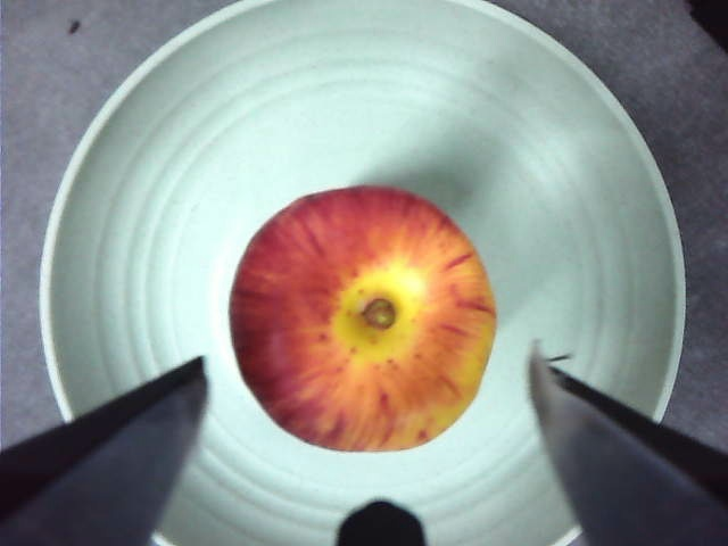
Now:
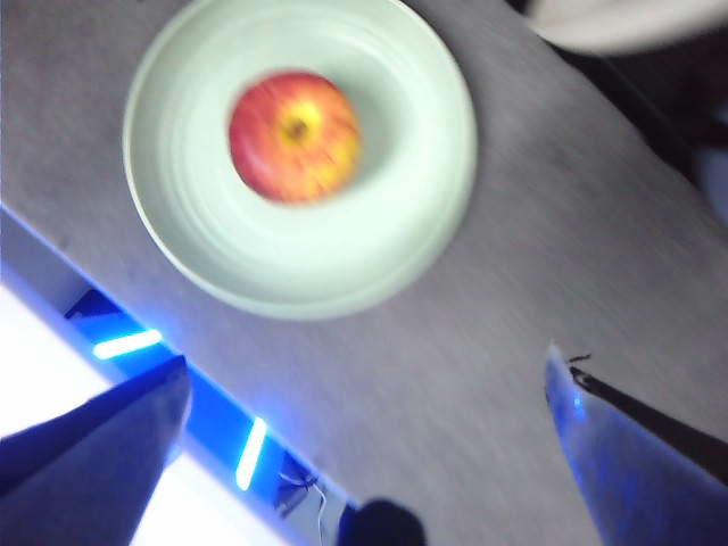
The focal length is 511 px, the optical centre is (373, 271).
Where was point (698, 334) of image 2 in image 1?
out of view
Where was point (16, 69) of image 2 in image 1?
out of view
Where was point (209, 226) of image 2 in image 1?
hidden
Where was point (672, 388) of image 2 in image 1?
out of view
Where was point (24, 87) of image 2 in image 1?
out of view
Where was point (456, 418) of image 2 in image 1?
out of view
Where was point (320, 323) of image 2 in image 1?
out of view
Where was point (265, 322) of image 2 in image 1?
out of view
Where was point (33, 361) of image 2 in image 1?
out of view
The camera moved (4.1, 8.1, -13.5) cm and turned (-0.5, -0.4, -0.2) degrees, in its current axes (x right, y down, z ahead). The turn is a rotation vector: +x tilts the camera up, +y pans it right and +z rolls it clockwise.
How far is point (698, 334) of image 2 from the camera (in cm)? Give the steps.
Same point in image 1: out of view, so can't triangulate
Depth ≈ 33.4 cm
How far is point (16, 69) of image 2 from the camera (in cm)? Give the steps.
Same point in image 1: out of view, so can't triangulate
Depth ≈ 31.0 cm
